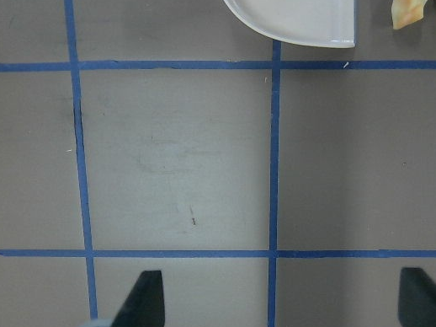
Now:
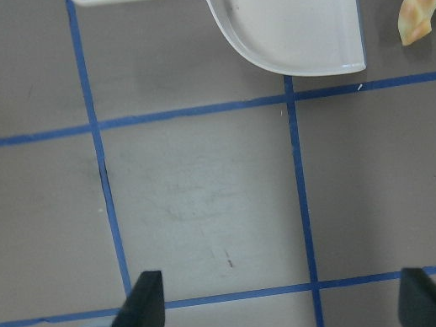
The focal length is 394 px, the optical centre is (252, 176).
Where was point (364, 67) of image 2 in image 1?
[353, 44]
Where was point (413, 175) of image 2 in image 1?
[384, 159]
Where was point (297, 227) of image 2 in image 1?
[264, 195]
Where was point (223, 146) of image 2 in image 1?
[202, 103]
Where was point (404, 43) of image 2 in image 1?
[395, 27]
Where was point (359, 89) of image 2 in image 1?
[345, 67]
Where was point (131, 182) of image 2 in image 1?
[105, 127]
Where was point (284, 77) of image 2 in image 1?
[273, 43]
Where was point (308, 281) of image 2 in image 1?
[267, 248]
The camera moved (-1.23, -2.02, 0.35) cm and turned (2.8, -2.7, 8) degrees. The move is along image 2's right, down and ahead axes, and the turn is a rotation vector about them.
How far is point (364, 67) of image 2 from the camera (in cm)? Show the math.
Match in image 1: (353, 44)
Lens distortion: small
Corrected for the turn = (353, 44) rotated by (-2.8, 2.7, -8) degrees = (353, 50)
Disparity in y = 50 − 67 = -17 px
Pixels from centre = 50 − 176 = -126 px
Depth = (focal length × move down − pixels from centre × move ahead) ÷ disparity = (394 × (-2.02) − (-126) × 0.35) ÷ (-17) = (-795.88 − (-44.1)) ÷ (-17) = -751.78 ÷ (-17) = 44.2 cm
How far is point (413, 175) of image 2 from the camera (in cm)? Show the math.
Match in image 1: (384, 159)
Lens distortion: small
Corrected for the turn = (384, 159) rotated by (-2.8, 2.7, -8) degrees = (402, 158)
Disparity in y = 158 − 175 = -17 px
Pixels from centre = 158 − 176 = -18 px
Depth = (focal length × move down − pixels from centre × move ahead) ÷ disparity = (394 × (-2.02) − (-18) × 0.35) ÷ (-17) = (-795.88 − (-6.3)) ÷ (-17) = -789.58 ÷ (-17) = 46.4 cm
